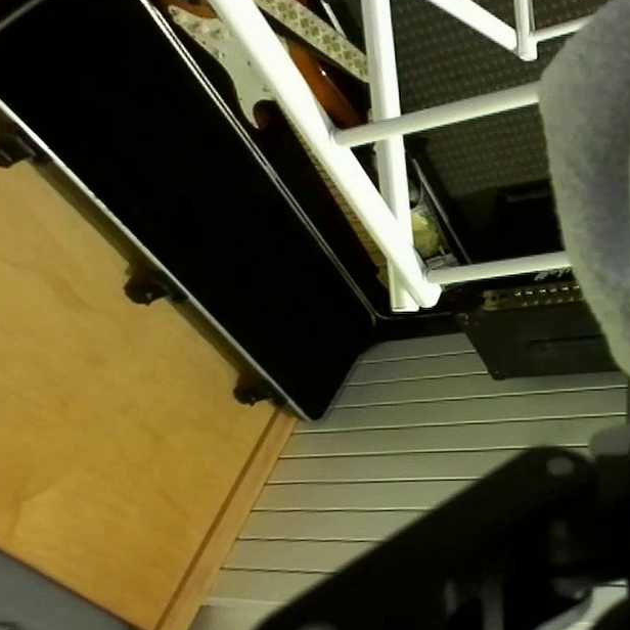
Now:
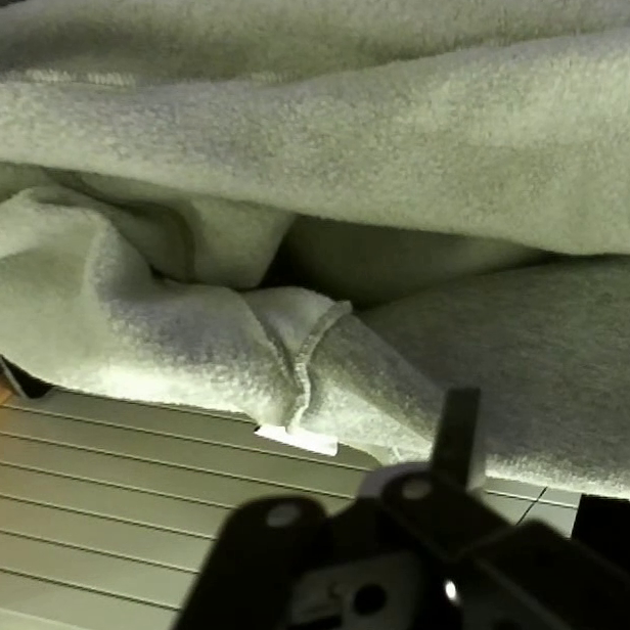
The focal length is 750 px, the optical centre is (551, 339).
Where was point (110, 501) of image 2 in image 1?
[409, 495]
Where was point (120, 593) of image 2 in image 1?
hidden
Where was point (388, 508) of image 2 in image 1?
on the gripper
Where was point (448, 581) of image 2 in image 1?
on the gripper
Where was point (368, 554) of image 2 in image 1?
on the gripper
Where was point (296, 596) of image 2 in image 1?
on the gripper
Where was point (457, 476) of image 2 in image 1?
on the gripper
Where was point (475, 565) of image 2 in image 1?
on the gripper
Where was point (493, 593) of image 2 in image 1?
on the gripper
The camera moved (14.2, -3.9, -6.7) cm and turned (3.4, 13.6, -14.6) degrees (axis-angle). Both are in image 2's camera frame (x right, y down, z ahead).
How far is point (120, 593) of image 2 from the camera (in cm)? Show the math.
Same point in image 1: hidden, so can't triangulate
Depth by eye ≈ 136.3 cm
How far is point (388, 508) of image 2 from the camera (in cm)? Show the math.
Same point in image 1: it moves with the camera, so can't triangulate
Depth by eye ≈ 11.1 cm
